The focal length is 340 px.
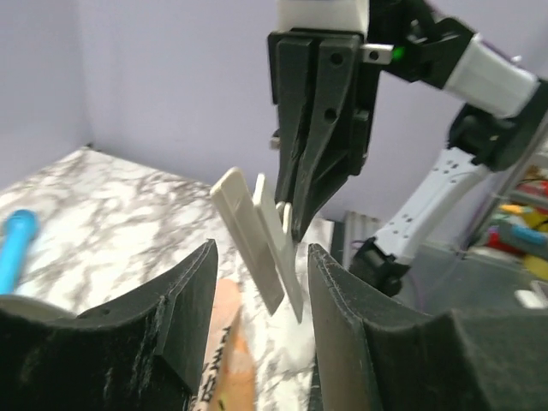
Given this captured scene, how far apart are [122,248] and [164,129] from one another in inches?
14.74

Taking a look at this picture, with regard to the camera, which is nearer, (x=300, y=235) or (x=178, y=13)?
(x=300, y=235)

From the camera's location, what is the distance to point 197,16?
28.30 inches

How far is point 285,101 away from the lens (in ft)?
0.714

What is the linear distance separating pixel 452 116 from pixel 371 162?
19.8 cm

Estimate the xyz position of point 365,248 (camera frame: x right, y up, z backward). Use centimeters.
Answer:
(15.4, -6.8, -58.1)

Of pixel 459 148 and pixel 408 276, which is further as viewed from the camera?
pixel 408 276

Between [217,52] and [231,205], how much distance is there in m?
0.694

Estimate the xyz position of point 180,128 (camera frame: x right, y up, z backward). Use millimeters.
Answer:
(-251, 211, -873)

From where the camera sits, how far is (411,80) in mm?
297

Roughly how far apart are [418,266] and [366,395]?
788 millimetres

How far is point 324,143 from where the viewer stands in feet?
0.692

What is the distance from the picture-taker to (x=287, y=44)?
20.4cm

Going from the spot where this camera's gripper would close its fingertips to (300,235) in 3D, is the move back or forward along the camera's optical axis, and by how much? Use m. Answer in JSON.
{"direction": "forward", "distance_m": 0.069}

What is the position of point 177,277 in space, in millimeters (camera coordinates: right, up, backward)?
(-30, -21, -102)

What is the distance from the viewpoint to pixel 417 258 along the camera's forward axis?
80.6cm

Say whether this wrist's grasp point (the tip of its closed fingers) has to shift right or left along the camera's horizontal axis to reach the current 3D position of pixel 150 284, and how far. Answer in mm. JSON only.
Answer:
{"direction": "left", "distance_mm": 30}

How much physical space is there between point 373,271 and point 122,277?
1.434 feet

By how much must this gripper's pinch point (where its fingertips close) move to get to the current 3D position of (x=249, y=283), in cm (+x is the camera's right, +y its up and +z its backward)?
(-4.5, -12.3, -49.1)

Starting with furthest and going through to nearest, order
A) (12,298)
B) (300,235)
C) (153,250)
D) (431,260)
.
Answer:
(431,260)
(153,250)
(12,298)
(300,235)

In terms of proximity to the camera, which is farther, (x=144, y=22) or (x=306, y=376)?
(x=144, y=22)

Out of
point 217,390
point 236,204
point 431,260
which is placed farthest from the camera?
point 431,260

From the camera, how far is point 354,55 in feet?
0.634

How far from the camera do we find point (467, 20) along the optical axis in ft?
2.007

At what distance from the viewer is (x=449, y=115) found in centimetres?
70.9

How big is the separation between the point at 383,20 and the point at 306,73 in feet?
0.340

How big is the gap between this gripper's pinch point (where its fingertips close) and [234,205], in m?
0.029
